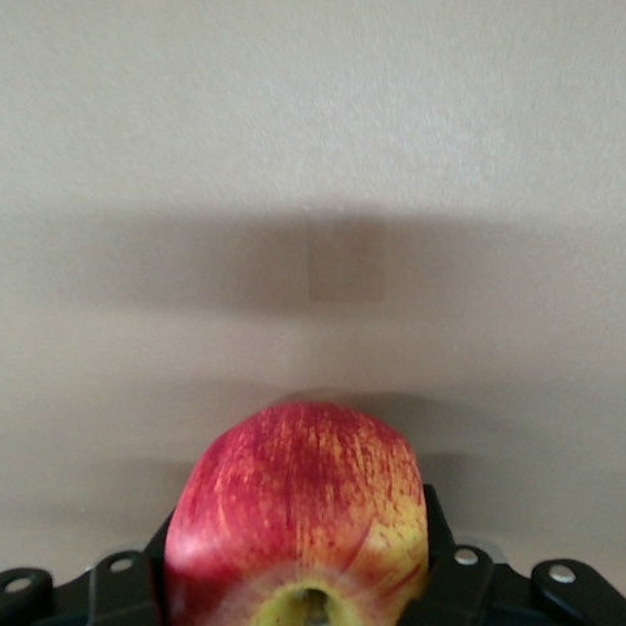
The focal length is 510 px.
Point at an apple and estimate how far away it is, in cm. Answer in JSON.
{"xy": [296, 528], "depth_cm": 10.0}
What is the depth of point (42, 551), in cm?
17.3
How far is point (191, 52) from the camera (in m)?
0.136
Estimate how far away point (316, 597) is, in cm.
10.9
